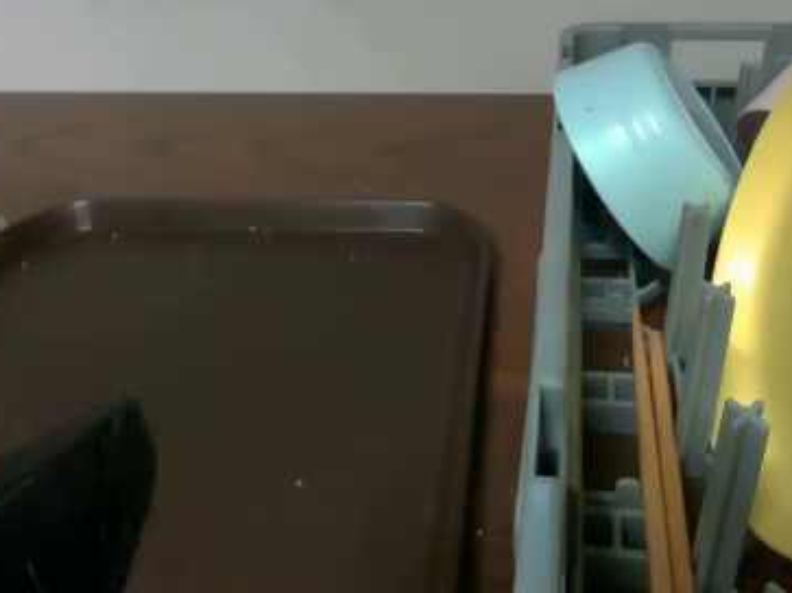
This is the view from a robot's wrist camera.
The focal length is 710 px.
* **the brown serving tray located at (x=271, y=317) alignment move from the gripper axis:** left 114 mm / down 139 mm
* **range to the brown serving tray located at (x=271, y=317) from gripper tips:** 298 mm
